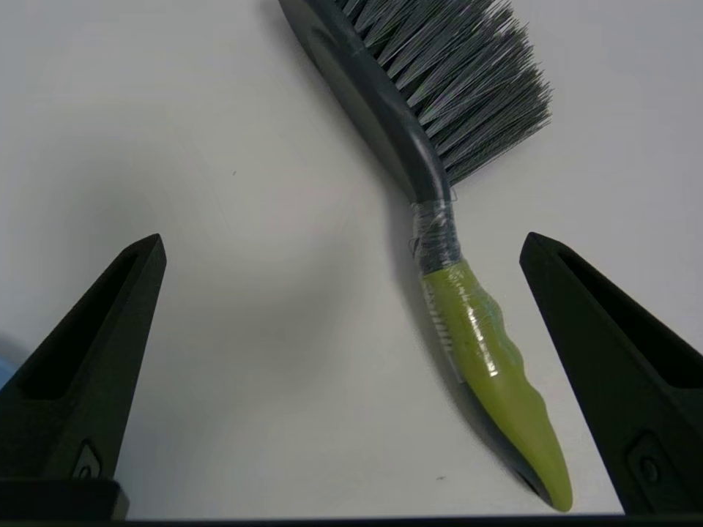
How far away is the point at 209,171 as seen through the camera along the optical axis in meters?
0.242

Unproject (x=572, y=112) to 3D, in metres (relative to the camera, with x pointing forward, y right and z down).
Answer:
(0.252, 0.113, -0.078)

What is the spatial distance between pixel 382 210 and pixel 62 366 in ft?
0.596

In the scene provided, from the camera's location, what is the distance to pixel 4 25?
0.254 meters

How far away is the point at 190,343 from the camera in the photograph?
0.745 feet

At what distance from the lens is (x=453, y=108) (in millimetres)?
208

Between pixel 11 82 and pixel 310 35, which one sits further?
pixel 11 82

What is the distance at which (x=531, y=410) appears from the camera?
7.93 inches

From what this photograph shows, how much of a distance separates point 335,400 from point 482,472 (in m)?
0.075

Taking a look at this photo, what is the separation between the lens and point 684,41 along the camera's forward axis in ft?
0.851

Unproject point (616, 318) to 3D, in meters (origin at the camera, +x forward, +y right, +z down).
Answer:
(0.095, 0.051, 0.011)

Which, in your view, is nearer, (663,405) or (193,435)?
(663,405)

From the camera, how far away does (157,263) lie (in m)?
0.112

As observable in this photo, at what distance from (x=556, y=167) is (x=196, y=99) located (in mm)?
191

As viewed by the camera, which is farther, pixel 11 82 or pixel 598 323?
pixel 11 82

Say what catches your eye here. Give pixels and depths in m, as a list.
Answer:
- brush (445, 242): 0.206 m

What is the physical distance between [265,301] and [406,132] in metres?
0.103

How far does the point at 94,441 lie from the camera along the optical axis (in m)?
0.074
